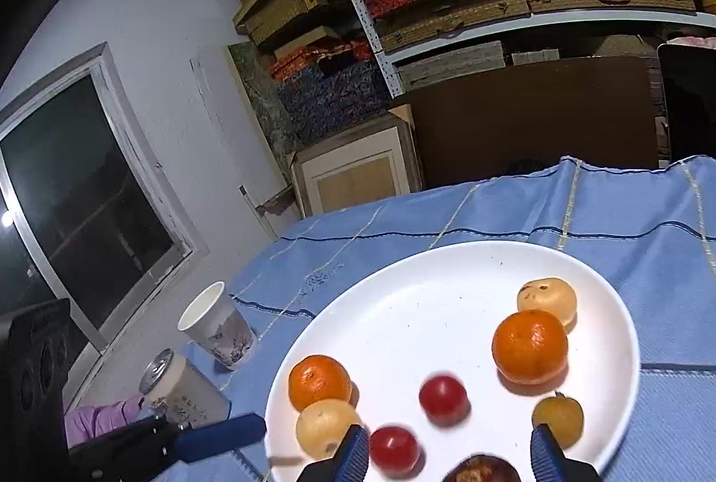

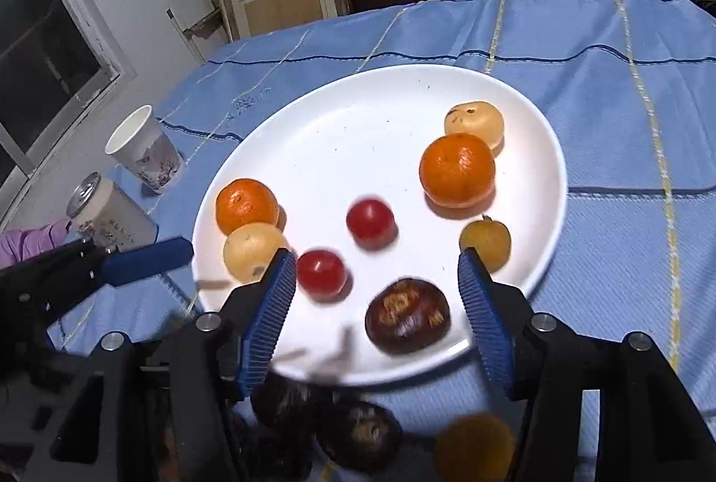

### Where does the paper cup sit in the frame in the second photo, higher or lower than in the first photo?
Higher

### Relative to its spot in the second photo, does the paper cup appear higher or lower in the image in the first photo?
Lower

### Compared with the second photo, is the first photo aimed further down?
No

